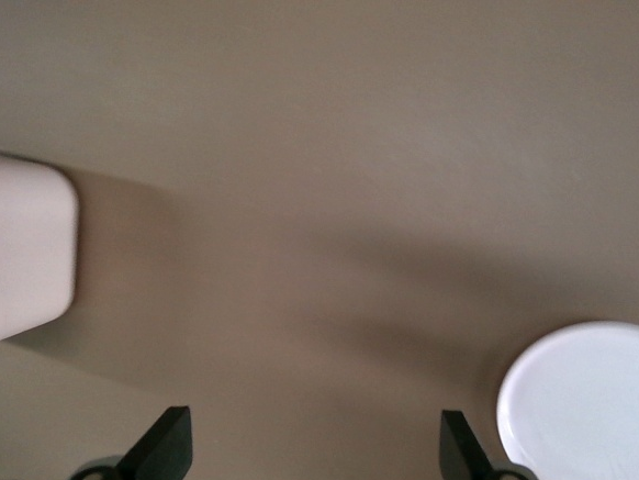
I need to center on the white plate at (x=597, y=409). Shift left or right?
Answer:
Right
how far do the fingers have to go forward to get to the white plate at (x=597, y=409)
Report lengths in centimeters.
Answer:
22 centimetres
